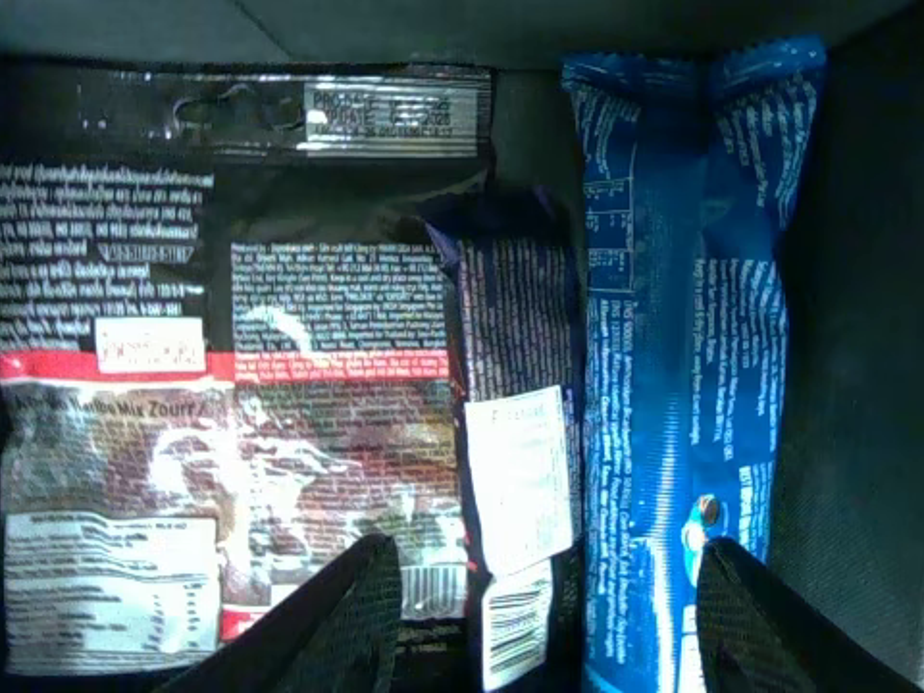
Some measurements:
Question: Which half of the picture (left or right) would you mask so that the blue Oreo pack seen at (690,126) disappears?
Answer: right

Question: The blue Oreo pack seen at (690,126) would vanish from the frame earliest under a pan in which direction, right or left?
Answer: left

